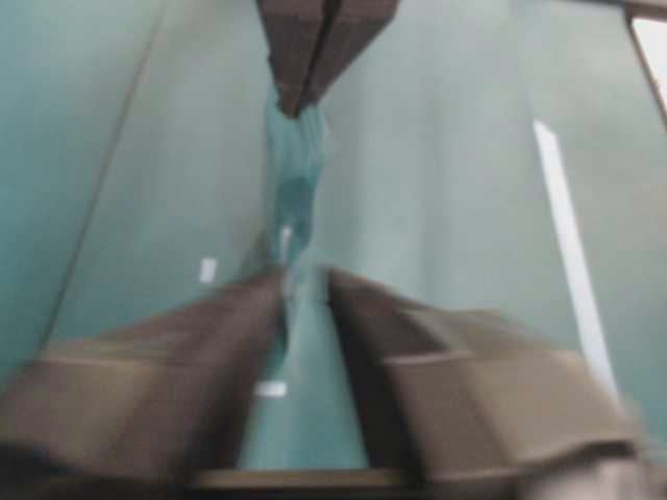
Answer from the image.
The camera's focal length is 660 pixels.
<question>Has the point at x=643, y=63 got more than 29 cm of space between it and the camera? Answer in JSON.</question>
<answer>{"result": true}</answer>
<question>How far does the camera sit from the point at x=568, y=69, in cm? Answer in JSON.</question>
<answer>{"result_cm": 61.8}</answer>
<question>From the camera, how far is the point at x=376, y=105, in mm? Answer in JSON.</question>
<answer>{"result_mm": 545}</answer>
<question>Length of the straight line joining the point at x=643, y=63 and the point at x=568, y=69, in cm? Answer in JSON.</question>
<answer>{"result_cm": 8.9}</answer>
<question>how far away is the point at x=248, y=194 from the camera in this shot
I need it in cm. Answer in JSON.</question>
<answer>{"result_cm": 46.3}</answer>
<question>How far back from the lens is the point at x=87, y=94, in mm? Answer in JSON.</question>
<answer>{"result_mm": 505}</answer>
